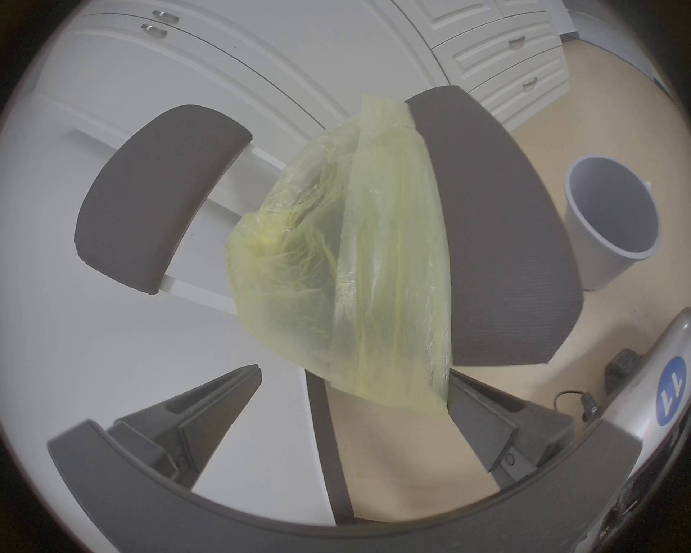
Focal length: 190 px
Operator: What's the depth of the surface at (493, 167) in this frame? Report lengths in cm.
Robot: about 10.7 centimetres
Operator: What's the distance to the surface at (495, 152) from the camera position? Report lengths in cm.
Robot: about 10.9 centimetres
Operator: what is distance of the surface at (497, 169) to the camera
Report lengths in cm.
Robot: about 10.5 centimetres
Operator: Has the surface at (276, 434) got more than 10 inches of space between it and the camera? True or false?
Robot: true
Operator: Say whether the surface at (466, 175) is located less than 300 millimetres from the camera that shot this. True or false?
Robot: true
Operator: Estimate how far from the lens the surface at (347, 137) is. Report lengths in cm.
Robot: about 23.5 centimetres
